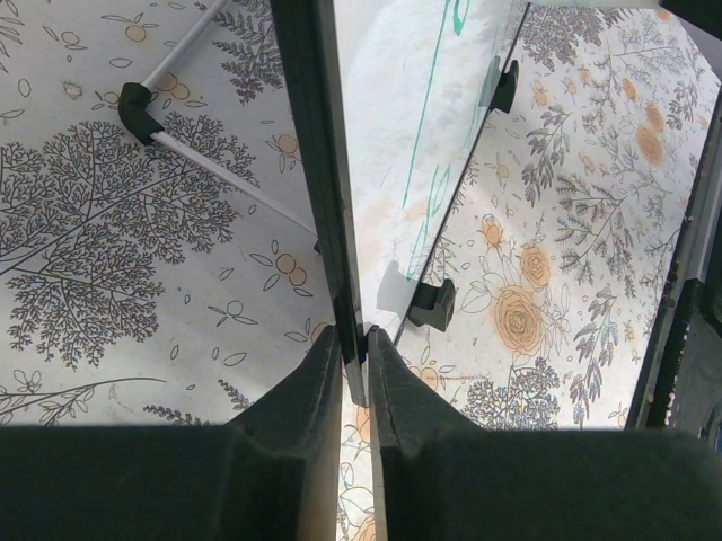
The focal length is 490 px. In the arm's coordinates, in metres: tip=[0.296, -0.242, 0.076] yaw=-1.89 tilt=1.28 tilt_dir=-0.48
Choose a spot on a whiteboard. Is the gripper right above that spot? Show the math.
Whiteboard: pixel (423, 50)
Where the gripper would land: (280, 369)
Error right in the image ≈ -0.022 m, ignoring height (the point only appears right of the landing spot because of the viewpoint)
Error up in the image ≈ 0.043 m
Image right, in the arm's axes = (cos(yaw), sin(yaw)) = (cos(-1.89), sin(-1.89)) = (-0.314, -0.949)
Image up, in the arm's axes = (-sin(yaw), cos(yaw)) = (0.949, -0.314)
Move = error right × image right + error up × image up = -0.022 × (-0.314, -0.949) + 0.043 × (0.949, -0.314) = (0.048, 0.007) m
Target = tip + move = (0.296, -0.242) + (0.048, 0.007) = (0.344, -0.235) m
Length of the move = √(0.048² + 0.007²) = 0.049 m
Lined up (within 0.02 m)? 0.049 ≥ 0.02, so no
